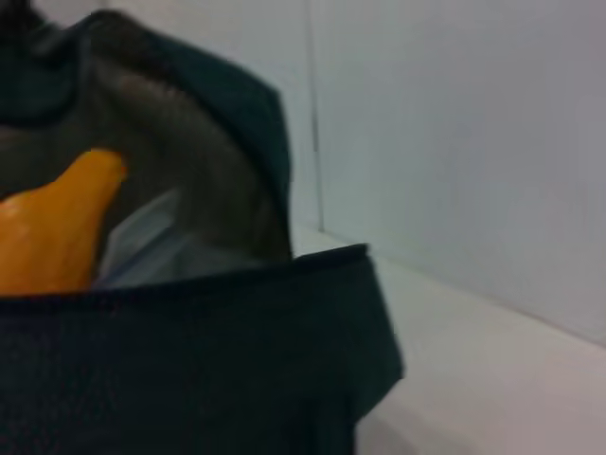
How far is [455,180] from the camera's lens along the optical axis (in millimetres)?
508

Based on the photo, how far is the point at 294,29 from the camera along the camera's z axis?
0.607m

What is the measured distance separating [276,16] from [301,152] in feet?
0.488

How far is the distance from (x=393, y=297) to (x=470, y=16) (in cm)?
25.8

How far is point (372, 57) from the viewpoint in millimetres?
537

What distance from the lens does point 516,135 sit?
1.475 feet

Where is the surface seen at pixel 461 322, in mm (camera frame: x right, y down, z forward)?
(133, 82, 505)

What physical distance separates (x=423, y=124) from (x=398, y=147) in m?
0.040

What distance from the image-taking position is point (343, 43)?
1.835 ft

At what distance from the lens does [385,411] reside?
15.43 inches

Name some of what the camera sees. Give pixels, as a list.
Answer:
- banana (57,228)
- lunch box (143,246)

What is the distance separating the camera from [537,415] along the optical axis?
1.258 feet

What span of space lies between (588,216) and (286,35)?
36.1 centimetres

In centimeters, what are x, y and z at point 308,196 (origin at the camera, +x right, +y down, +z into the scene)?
(-0.1, -3.9, 68.4)

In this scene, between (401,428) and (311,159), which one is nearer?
(401,428)

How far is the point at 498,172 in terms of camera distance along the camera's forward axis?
471 mm

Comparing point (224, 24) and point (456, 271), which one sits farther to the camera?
point (224, 24)

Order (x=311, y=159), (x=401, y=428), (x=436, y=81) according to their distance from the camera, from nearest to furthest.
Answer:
(x=401, y=428) < (x=436, y=81) < (x=311, y=159)
